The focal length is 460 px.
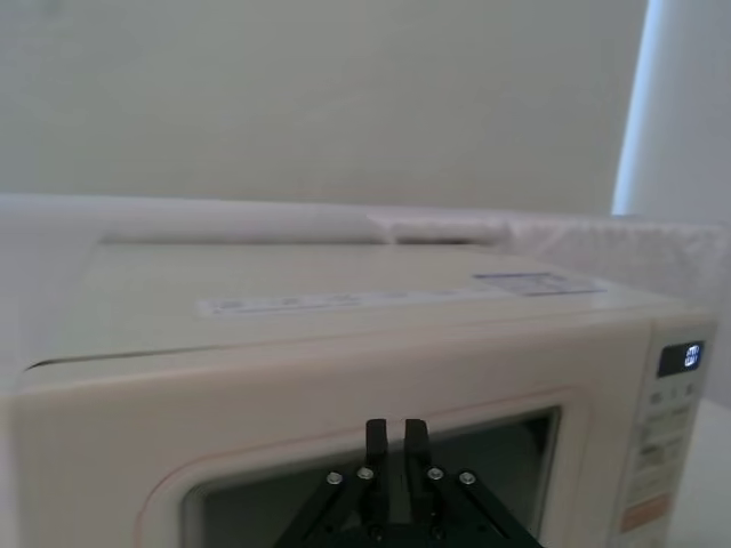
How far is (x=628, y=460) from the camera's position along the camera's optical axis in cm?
32.6

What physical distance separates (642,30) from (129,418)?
3.502 feet

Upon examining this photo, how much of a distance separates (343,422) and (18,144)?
462mm

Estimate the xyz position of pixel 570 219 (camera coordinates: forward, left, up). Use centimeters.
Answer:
(66.7, -29.6, 8.0)

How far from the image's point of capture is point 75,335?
0.197 m

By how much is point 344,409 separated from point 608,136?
895 mm

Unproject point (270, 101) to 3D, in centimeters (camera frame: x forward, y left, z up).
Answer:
(55.6, 12.3, 21.3)

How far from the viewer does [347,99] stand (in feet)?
1.985

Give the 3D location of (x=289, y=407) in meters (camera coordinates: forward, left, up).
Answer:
(0.193, 0.034, -0.057)

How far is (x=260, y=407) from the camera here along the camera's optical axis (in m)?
0.187

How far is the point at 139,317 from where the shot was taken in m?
0.223

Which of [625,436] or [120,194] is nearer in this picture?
[625,436]

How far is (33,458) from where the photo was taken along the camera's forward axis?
0.511 feet

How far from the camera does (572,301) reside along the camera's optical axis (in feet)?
1.061

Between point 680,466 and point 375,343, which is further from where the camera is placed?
point 680,466

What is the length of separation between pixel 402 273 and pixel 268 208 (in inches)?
7.07

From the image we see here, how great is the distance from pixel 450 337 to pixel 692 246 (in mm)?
778

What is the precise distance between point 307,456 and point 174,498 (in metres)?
0.056

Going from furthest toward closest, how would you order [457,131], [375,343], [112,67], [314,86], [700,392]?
[457,131] > [314,86] > [112,67] > [700,392] > [375,343]

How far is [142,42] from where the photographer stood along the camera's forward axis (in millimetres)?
478

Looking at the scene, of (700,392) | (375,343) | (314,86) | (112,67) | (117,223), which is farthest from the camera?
(314,86)

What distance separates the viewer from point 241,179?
0.560 m

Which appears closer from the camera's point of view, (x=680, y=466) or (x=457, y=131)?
(x=680, y=466)
